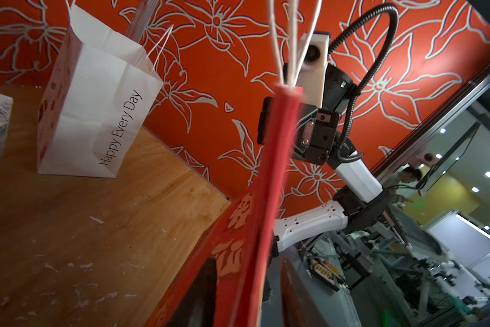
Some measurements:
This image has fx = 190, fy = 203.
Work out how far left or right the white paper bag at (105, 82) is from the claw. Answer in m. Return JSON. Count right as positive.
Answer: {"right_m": -0.265}
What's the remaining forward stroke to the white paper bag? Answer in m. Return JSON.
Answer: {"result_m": 0.322}
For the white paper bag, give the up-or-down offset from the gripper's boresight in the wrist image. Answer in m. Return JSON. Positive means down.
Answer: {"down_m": -0.041}
